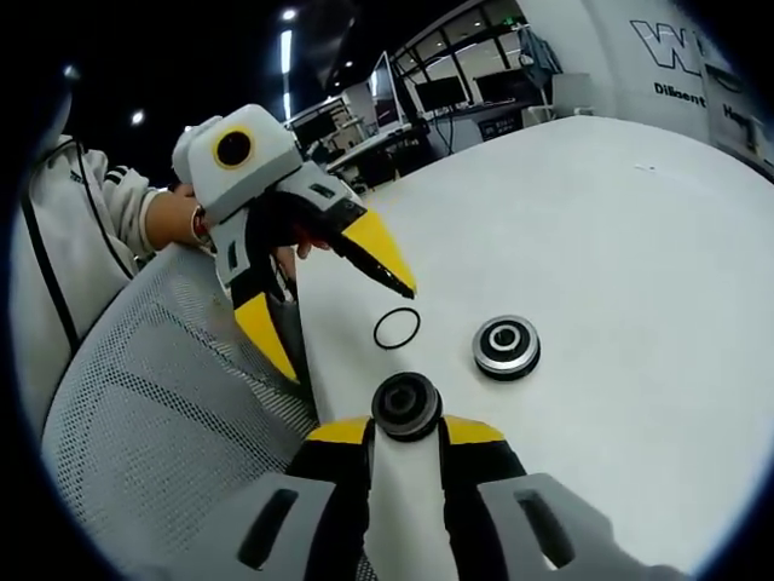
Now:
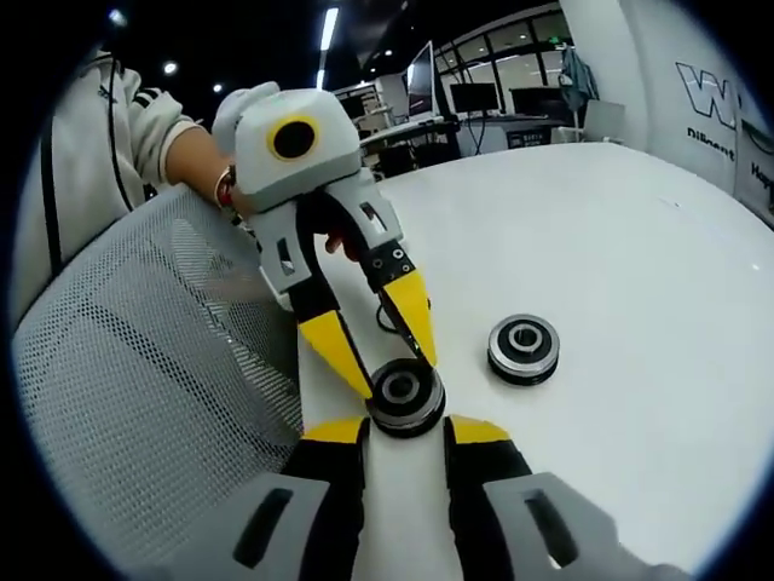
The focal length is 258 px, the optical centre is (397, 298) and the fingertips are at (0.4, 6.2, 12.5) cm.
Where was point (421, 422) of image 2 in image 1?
[420, 428]
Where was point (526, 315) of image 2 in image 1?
[504, 316]
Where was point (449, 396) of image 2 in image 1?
[443, 401]
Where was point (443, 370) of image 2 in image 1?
[437, 377]
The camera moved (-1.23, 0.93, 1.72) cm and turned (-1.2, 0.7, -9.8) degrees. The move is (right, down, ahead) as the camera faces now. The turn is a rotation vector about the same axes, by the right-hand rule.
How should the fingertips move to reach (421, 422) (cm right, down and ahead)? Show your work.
Match in image 1: (420, 428)
Lens distortion: small
Without the rotation = (420, 428) rotated by (1.2, -0.7, 9.8) degrees = (395, 423)
Disparity in x = 395 - 421 = -26 px
Pixels from centre = 395 - 397 = -2 px
Depth = (focal length * move right - pixels from centre * move ahead) / disparity = (258 * (-1.23) - (-2) * 1.72) / (-26) = (-317.34 - (-3.44)) / (-26) = -313.9 / (-26) = 12.1 cm
Right of the camera ~ 1.2 cm
Down from the camera ~ 6.4 cm
From the fingertips = (right, down, depth) - fingertips = (1.2, 6.4, 12.1) - (0.4, 6.2, 12.5) = (0.8, 0.2, -0.4) cm
Would the fingertips close on that exact spot? yes
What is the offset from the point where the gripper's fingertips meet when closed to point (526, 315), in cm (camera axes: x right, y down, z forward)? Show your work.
Match in image 1: (504, 316)
Lens distortion: too large to triangulate
Depth ~ 14.1 cm
Right of the camera ~ 7.7 cm
Down from the camera ~ 1.0 cm
From the fingertips = (right, down, depth) - fingertips = (7.7, 1.0, 14.1) - (0.4, 6.2, 12.5) = (7.3, -5.2, 1.6) cm
Would the fingertips close on that exact spot? no
